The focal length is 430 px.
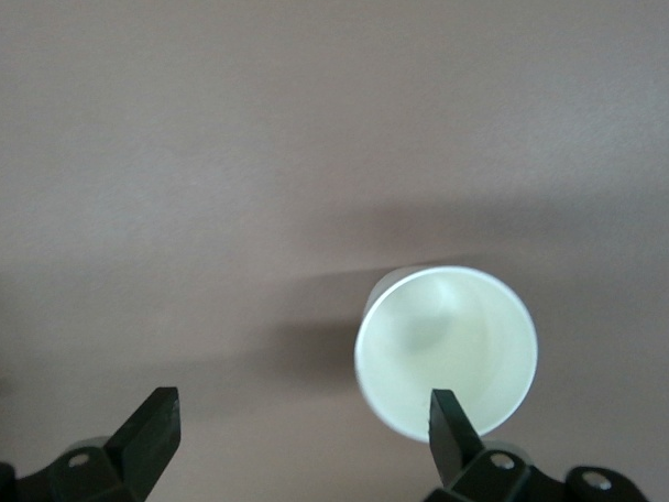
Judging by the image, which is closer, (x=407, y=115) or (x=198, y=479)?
(x=407, y=115)

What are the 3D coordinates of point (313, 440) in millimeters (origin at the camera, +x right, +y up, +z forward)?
(-14, -121, 272)

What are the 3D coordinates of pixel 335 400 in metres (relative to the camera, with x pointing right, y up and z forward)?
(0.000, -0.094, 0.269)

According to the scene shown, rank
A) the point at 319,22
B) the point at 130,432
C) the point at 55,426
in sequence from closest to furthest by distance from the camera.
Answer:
the point at 130,432, the point at 319,22, the point at 55,426

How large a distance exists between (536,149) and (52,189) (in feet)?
0.962

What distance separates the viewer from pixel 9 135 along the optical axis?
252mm

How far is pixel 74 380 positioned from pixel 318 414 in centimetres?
15.6

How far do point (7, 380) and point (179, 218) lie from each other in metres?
0.153

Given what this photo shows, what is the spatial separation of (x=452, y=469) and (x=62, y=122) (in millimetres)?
274

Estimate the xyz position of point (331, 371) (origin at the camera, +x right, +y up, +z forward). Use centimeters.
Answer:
(-0.2, -7.6, 26.8)

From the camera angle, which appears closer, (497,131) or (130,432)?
(130,432)

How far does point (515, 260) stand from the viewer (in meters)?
0.262

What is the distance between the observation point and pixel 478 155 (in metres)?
0.256

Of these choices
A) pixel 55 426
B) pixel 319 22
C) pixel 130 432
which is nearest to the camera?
pixel 130 432

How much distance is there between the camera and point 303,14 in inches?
9.72

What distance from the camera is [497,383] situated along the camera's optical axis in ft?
0.651

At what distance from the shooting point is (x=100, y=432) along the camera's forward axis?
27.0cm

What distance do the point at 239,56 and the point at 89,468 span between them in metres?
0.222

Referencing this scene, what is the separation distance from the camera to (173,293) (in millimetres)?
262

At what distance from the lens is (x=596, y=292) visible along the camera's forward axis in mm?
264

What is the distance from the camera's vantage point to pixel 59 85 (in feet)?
0.818

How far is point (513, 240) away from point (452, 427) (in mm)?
166

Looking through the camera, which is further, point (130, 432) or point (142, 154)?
point (142, 154)
